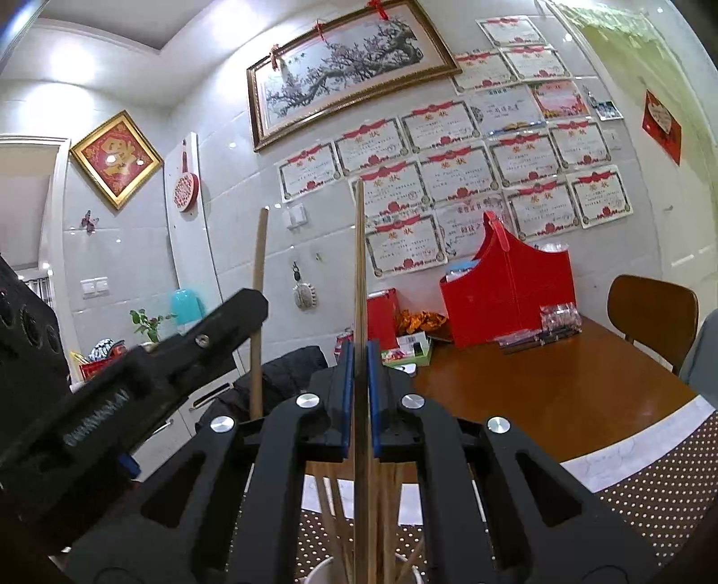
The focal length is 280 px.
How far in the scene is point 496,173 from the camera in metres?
0.854

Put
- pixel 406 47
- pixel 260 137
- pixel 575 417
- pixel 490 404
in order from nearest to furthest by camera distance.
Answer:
1. pixel 575 417
2. pixel 490 404
3. pixel 406 47
4. pixel 260 137

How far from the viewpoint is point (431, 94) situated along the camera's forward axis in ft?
2.903

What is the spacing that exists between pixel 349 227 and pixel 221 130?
0.961 meters

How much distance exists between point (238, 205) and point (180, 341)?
132.4 centimetres

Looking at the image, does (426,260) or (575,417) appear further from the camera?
(426,260)

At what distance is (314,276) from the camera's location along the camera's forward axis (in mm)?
1134

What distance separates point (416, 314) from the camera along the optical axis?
96.5cm

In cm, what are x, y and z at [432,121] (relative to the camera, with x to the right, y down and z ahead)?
(27.3, -58.9, 90.1)

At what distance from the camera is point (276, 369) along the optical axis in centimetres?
77.3

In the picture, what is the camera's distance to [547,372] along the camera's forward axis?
0.460 metres

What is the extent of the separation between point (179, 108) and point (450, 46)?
1.752 m

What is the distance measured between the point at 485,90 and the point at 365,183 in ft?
2.049

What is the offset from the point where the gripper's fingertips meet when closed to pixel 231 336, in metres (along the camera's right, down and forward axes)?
(-0.054, -0.012, -0.026)

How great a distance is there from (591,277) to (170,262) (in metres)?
2.101

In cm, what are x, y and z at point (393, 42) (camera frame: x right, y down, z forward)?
(14.4, -103.0, 88.0)

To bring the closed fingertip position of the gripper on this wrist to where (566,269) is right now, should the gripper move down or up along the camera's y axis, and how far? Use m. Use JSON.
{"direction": "up", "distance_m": 0.060}

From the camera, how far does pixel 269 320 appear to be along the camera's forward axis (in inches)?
48.88

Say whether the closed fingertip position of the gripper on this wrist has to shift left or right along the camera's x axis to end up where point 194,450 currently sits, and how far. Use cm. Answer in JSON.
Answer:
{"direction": "left", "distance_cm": 4.7}

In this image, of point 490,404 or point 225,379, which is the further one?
point 225,379

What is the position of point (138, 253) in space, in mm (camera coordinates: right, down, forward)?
(-1235, -134, 1171)

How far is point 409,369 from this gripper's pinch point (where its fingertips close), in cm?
63.0

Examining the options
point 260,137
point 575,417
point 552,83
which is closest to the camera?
point 575,417

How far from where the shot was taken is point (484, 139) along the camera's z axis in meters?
0.849

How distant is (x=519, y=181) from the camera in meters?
0.828

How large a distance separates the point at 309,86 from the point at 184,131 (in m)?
0.963
